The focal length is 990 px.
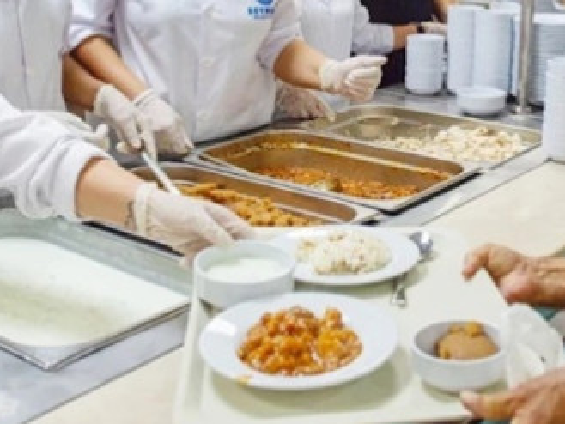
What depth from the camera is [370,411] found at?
1145mm

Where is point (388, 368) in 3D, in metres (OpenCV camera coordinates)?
(0.13, 0.20, 1.25)

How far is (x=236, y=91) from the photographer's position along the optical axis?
2.51m

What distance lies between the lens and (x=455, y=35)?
287cm

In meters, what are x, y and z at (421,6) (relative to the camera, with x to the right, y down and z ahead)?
(0.51, -0.76, 3.56)

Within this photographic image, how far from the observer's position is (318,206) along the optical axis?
203 centimetres

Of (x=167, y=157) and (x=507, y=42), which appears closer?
(x=167, y=157)

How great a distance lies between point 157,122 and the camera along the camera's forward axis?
2.19m

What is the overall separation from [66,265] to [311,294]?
54cm

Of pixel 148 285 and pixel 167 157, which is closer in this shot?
pixel 148 285

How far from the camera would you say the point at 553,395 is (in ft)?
3.44

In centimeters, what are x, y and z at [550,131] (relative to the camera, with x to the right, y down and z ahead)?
(63, -19, 229)

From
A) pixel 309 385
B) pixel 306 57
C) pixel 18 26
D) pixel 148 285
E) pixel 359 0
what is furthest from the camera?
pixel 359 0

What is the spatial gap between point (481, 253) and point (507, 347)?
1.08ft

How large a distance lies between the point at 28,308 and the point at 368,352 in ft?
2.01

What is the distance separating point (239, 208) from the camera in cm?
192

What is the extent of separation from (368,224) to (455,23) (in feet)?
3.85

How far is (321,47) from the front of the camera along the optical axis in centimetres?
297

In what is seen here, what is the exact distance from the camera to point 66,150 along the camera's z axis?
165 cm

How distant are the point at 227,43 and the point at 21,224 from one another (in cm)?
81

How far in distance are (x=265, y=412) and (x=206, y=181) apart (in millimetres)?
1108

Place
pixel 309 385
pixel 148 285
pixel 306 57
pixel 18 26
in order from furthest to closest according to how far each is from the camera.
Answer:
pixel 306 57
pixel 18 26
pixel 148 285
pixel 309 385

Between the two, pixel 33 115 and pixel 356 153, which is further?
pixel 356 153
